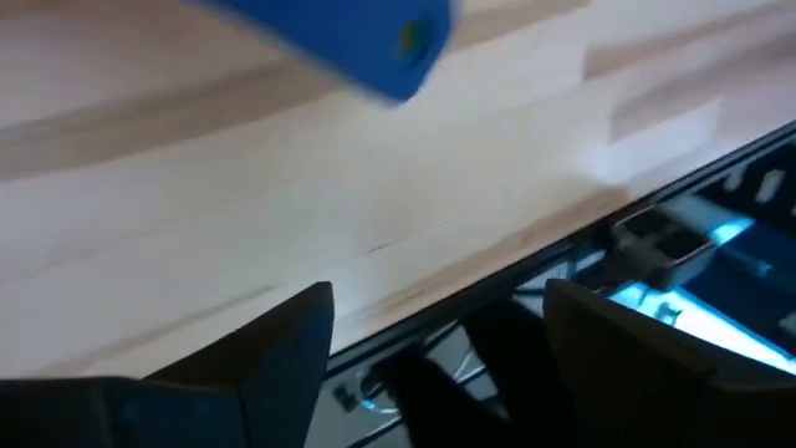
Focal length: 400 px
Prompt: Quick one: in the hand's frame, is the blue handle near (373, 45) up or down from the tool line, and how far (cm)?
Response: Up 6.3 cm.

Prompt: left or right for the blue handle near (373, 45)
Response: Left.

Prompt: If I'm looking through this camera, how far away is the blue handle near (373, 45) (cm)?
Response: 8.5 cm.

